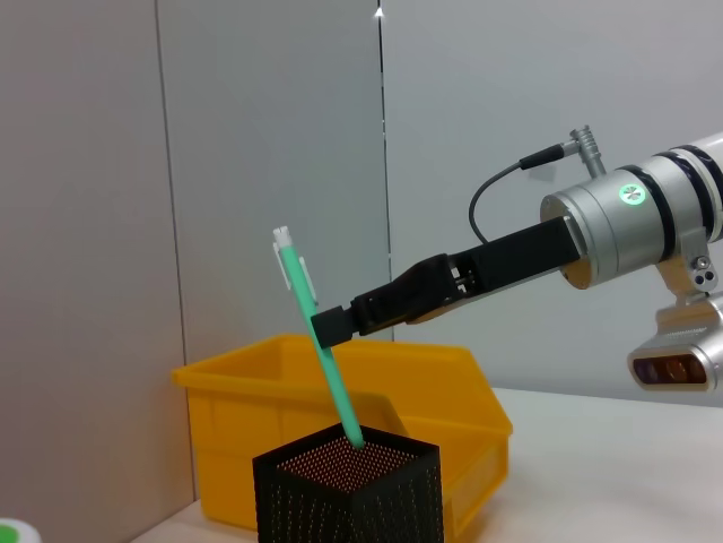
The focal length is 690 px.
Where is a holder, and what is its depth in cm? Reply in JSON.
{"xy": [351, 498], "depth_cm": 31.3}
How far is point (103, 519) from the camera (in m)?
0.492
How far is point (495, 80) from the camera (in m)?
0.837
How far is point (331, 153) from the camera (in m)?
0.786
